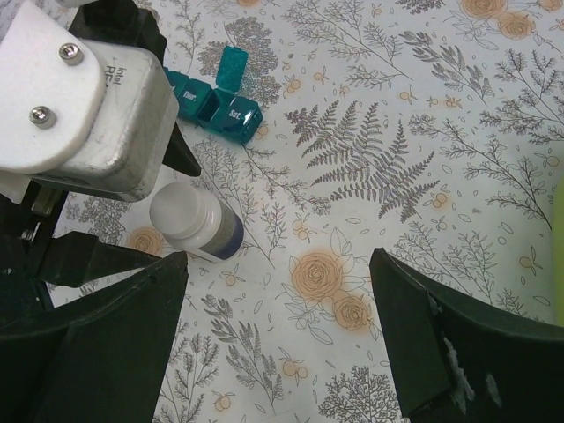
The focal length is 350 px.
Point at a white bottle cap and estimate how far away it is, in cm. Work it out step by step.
Pixel: (179, 211)
Edge pixels: (159, 230), (197, 191)
Span in the image = √((197 - 159)² + (230 - 191)²) = 54 px
Physical span ≈ 3.8 cm
Distance from the camera = focal length × physical span / span in the image = 350 × 3.8 / 54 = 24.6 cm
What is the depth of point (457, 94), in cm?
31.5
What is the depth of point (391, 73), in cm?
33.5
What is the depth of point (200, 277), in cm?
31.5
